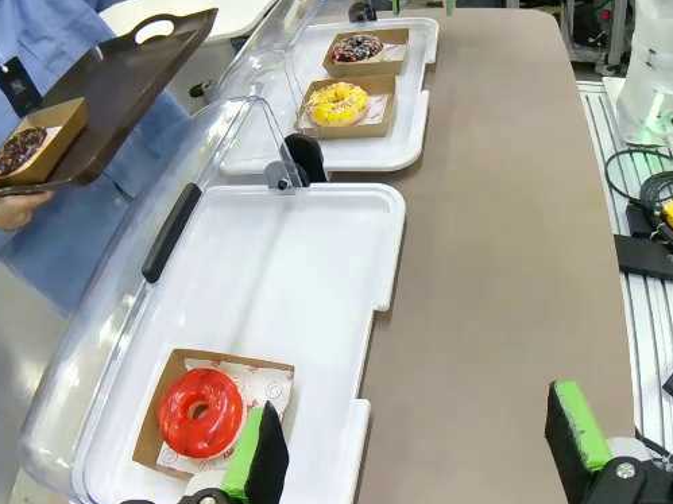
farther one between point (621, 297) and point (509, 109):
Point (509, 109)
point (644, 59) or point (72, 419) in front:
Point (72, 419)
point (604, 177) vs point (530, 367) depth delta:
372 mm
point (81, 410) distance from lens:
344 mm
